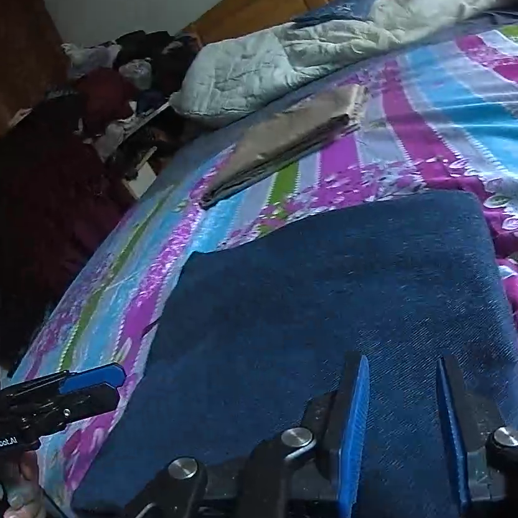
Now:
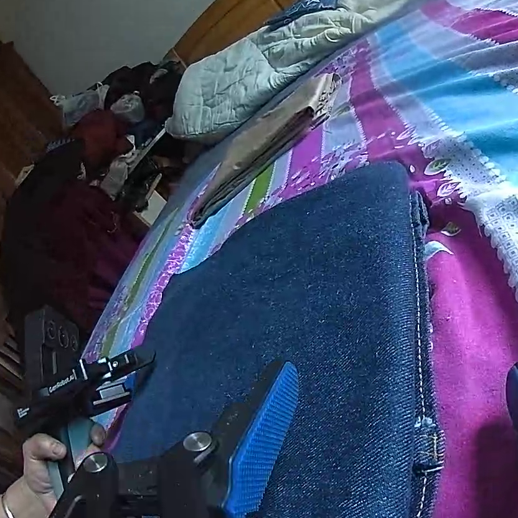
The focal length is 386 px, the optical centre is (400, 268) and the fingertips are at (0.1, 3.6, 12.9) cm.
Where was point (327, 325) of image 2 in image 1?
[433, 324]
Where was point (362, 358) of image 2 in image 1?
[476, 356]
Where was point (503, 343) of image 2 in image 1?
out of view
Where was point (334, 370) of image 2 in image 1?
[448, 364]
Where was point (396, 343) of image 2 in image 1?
[507, 346]
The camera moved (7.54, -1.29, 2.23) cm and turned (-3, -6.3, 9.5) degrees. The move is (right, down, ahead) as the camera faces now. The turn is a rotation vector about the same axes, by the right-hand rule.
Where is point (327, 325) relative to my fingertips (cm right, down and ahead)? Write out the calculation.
Same point in image 1: (433, 324)
Lens distortion: small
Corrected for the turn = (433, 324) rotated by (3, 6.3, -9.5) degrees = (483, 295)
Shift in x = 483 - 327 = 156 px
Pixels from centre = 483 - 400 = 83 px
Depth = (focal length · move right - pixels from centre · move ahead) / shift = (386 · 7.54 - 83 · 2.23) / 156 = (2910.44 - 185.09) / 156 = 2725.35 / 156 = 17.5 cm
Right of the camera = (x - centre x) · depth / focal length = (327 - 400) · 17.5 / 386 = -3.3 cm
Down from the camera = (y - centre y) · depth / focal length = (325 - 268) · 17.5 / 386 = 2.6 cm
Offset = (right, down, depth) - fingertips = (-3.3, 2.6, 17.5) - (0.1, 3.6, 12.9) = (-3.4, -1.0, 4.6) cm
Between the fingers? no
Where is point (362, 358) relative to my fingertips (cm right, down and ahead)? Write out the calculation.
Same point in image 1: (476, 356)
Lens distortion: small
Corrected for the turn = (476, 356) rotated by (3, 6.3, -9.5) degrees = (532, 320)
Shift in x = 532 - 362 = 170 px
Pixels from centre = 532 - 400 = 132 px
Depth = (focal length · move right - pixels from centre · move ahead) / shift = (386 · 7.54 - 132 · 2.23) / 170 = (2910.44 - 294.36) / 170 = 2616.08 / 170 = 15.4 cm
Right of the camera = (x - centre x) · depth / focal length = (362 - 400) · 15.4 / 386 = -1.5 cm
Down from the camera = (y - centre y) · depth / focal length = (358 - 268) · 15.4 / 386 = 3.6 cm
Offset = (right, down, depth) - fingertips = (-1.5, 3.6, 15.4) - (0.1, 3.6, 12.9) = (-1.6, 0.0, 2.5) cm
Between the fingers? no
